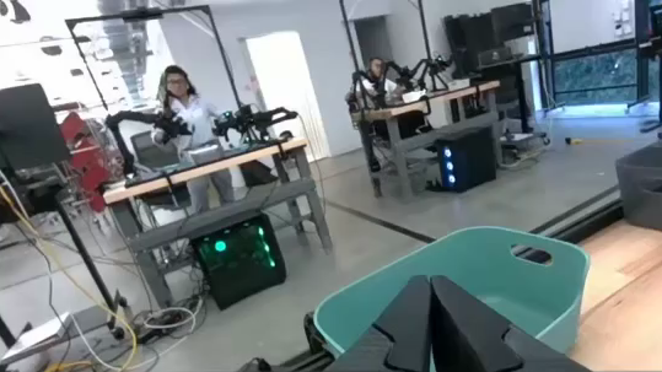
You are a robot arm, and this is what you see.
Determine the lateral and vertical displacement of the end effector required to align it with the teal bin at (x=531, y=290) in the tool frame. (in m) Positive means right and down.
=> 0.123, 0.134
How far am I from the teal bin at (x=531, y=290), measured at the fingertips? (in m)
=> 0.302
